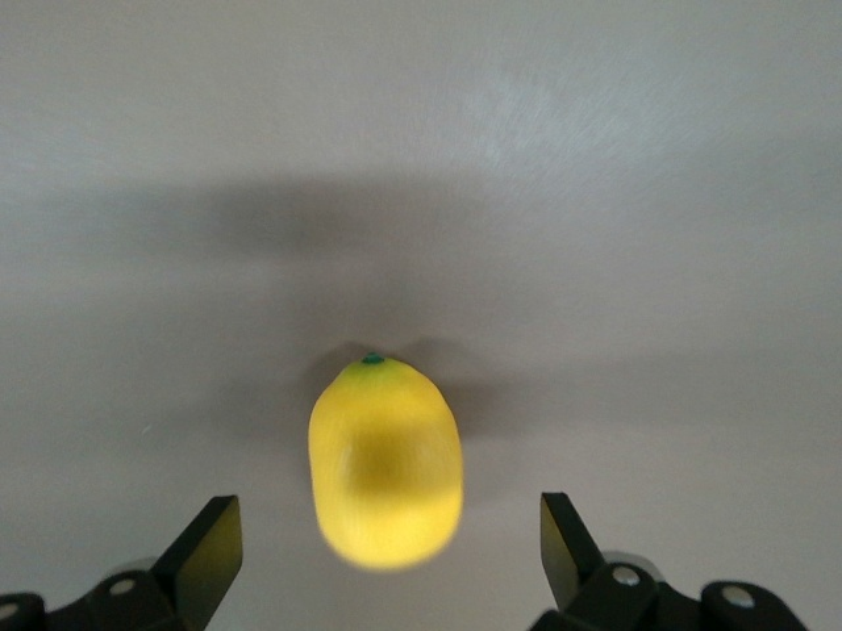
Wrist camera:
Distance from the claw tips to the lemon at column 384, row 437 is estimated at 3cm.
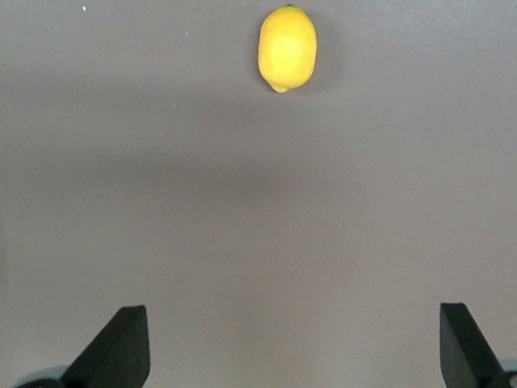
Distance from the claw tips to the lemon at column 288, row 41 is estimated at 37cm.
